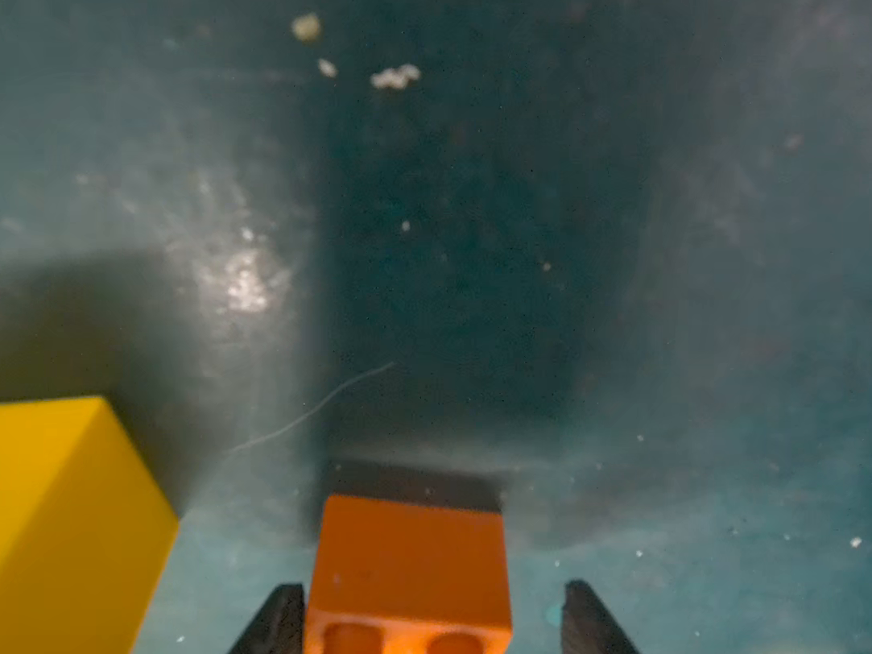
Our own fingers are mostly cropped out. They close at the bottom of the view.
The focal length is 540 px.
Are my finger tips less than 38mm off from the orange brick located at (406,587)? Yes.
